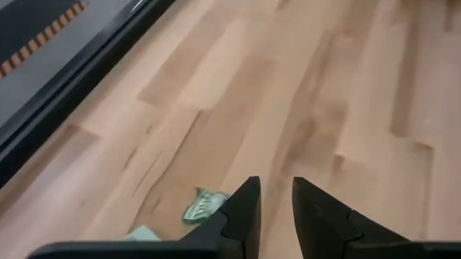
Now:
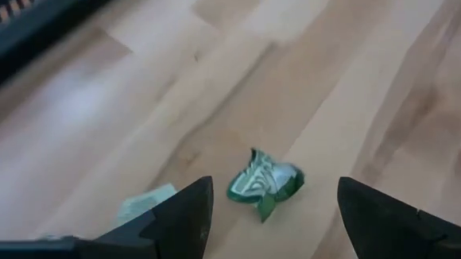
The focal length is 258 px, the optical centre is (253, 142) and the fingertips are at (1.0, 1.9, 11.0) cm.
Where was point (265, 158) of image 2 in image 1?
[205, 192]
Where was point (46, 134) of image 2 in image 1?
[44, 212]
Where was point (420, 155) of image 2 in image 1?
[310, 165]
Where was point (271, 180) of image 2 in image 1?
[211, 205]
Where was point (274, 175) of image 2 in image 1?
[213, 202]
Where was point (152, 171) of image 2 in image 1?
[129, 220]
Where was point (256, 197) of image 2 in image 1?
[200, 219]
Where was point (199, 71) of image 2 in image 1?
[151, 141]
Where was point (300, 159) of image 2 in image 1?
[230, 186]
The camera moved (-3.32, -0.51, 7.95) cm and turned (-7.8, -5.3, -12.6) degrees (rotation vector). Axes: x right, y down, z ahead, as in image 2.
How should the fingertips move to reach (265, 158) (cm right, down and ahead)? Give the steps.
Match in image 1: (205, 192)
Lens distortion: small
Corrected for the turn = (205, 192) rotated by (7.8, 5.3, 12.6) degrees = (224, 147)
Disparity in x = 224 - 265 = -41 px
Pixels from centre = 224 - 253 = -29 px
Depth = (focal length · move right - pixels from centre · move ahead) / disparity = (258 · (-3.32) - (-29) · 7.95) / (-41) = (-856.56 - (-230.55)) / (-41) = -626.01 / (-41) = 15.3 cm
Right of the camera = (x - centre x) · depth / focal length = (265 - 253) · 15.3 / 258 = 0.7 cm
Down from the camera = (y - centre y) · depth / focal length = (158 - 142) · 15.3 / 258 = 0.9 cm
From the fingertips = (right, down, depth) - fingertips = (0.7, 0.9, 15.3) - (1.0, 1.9, 11.0) = (-0.3, -1.0, 4.3) cm
Between the fingers? no
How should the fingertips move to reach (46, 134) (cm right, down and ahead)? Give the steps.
Match in image 1: (44, 212)
Lens distortion: small
Corrected for the turn = (44, 212) rotated by (7.8, 5.3, 12.6) degrees = (78, 132)
Disparity in x = 78 - 46 = 32 px
Pixels from centre = 78 - 253 = -175 px
Depth = (focal length · move right - pixels from centre · move ahead) / disparity = (258 · (-3.32) - (-175) · 7.95) / 32 = (-856.56 - (-1391.25)) / 32 = 534.69 / 32 = 16.7 cm
Right of the camera ≈ -13.6 cm
Down from the camera ≈ -0.5 cm
From the fingertips = (right, down, depth) - fingertips = (-13.6, -0.5, 16.7) - (1.0, 1.9, 11.0) = (-14.6, -2.4, 5.7) cm
Between the fingers? no
